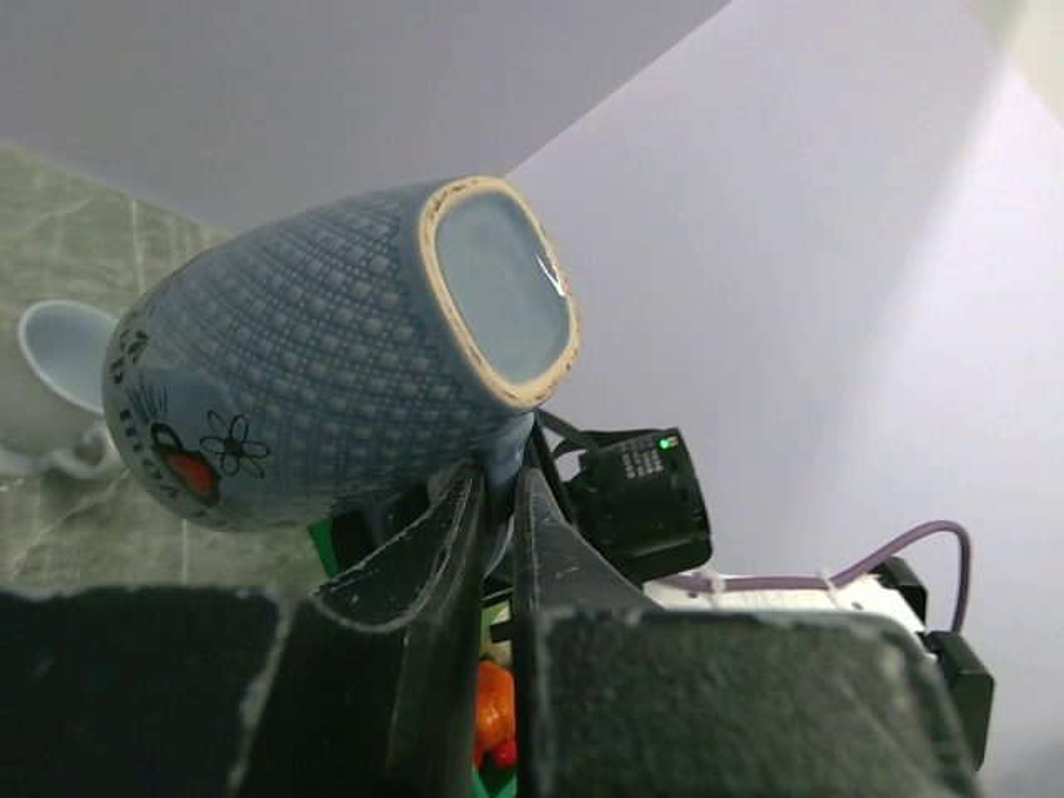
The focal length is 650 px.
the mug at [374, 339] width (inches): 2.3
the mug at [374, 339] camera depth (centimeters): 10.5
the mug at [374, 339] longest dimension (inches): 3.8
